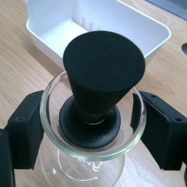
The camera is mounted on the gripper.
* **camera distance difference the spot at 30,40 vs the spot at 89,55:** 30.8 cm
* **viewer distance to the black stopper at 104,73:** 5.2 cm
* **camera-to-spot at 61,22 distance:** 38.6 cm
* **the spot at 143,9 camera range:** 45.8 cm
